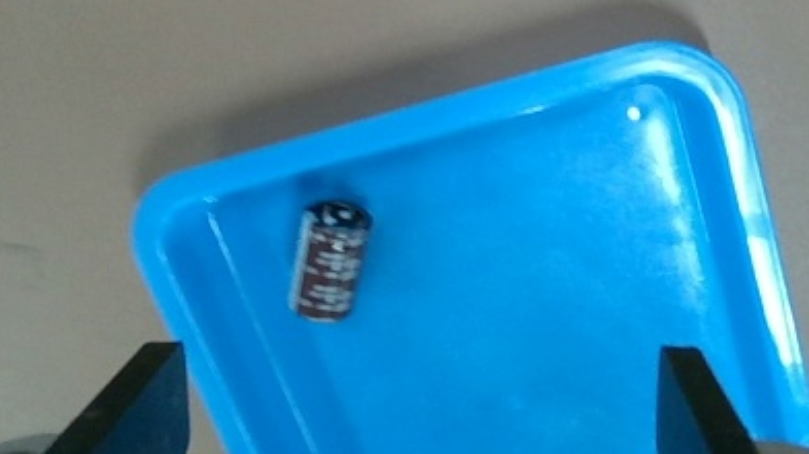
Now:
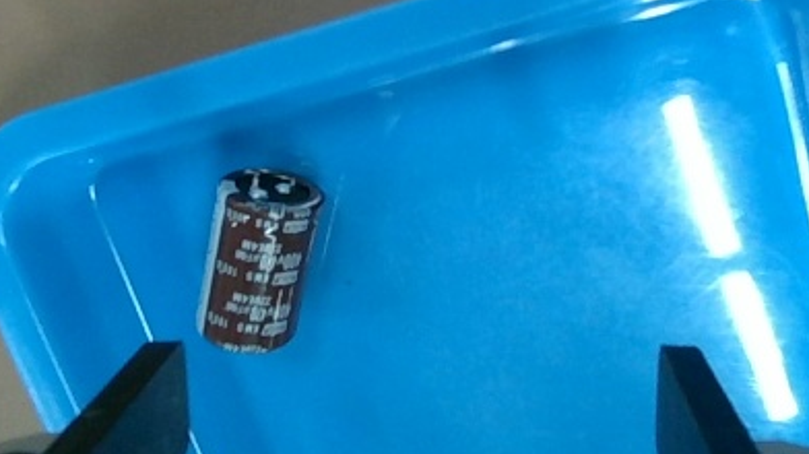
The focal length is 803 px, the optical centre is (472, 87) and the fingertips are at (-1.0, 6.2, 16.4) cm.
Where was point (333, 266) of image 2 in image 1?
[378, 264]
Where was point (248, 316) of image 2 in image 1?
[324, 299]
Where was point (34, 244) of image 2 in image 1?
[180, 257]
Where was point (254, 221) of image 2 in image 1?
[328, 240]
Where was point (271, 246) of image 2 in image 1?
[339, 255]
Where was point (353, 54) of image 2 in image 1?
[392, 140]
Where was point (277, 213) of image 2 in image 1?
[343, 234]
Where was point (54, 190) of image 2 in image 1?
[192, 221]
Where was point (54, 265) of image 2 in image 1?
[193, 270]
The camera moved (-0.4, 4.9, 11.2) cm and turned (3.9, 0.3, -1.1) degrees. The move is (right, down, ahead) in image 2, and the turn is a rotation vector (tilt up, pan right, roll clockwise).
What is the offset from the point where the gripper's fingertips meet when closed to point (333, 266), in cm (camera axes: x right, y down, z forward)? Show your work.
Match in image 1: (378, 264)
Lens distortion: small
Without the rotation = (378, 264) rotated by (-3.9, -0.3, 1.1) degrees = (368, 320)
Disparity in y = 320 - 266 = 54 px
Pixels from centre = 320 - 87 = 233 px
Depth = (focal length * move down - pixels from centre * move ahead) / disparity = (803 * 4.9 - 233 * 11.2) / 54 = (3934.7 - 2609.6) / 54 = 1325.1 / 54 = 24.5 cm
Right of the camera = (x - centre x) * depth / focal length = (333 - 472) * 24.5 / 803 = -4.2 cm
Down from the camera = (y - centre y) * depth / focal length = (266 - 87) * 24.5 / 803 = 5.5 cm
From the fingertips = (right, down, depth) - fingertips = (-4.2, 5.5, 24.5) - (-1.0, 6.2, 16.4) = (-3.2, -0.7, 8.1) cm
Between the fingers? no
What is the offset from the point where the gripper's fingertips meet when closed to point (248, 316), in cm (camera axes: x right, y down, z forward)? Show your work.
Match in image 1: (324, 299)
Lens distortion: small
Without the rotation = (324, 299) rotated by (-3.9, -0.3, 1.1) degrees = (312, 356)
Disparity in x = 312 - 248 = 64 px
Pixels from centre = 312 - 472 = -160 px
Depth = (focal length * move right - pixels from centre * move ahead) / disparity = (803 * (-0.4) - (-160) * 11.2) / 64 = (-321.2 - (-1792)) / 64 = 1470.8 / 64 = 23.0 cm
Right of the camera = (x - centre x) * depth / focal length = (248 - 472) * 23.0 / 803 = -6.4 cm
Down from the camera = (y - centre y) * depth / focal length = (316 - 87) * 23.0 / 803 = 6.6 cm
From the fingertips = (right, down, depth) - fingertips = (-6.4, 6.6, 23.0) - (-1.0, 6.2, 16.4) = (-5.4, 0.4, 6.6) cm
Between the fingers? no
